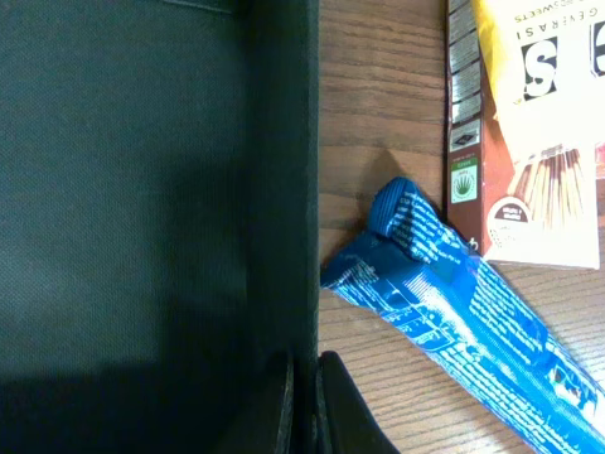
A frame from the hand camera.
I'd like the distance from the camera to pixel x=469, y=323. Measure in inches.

about 6.1 inches

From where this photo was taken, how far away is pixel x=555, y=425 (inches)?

about 6.7 inches

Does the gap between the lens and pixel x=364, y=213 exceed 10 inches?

no

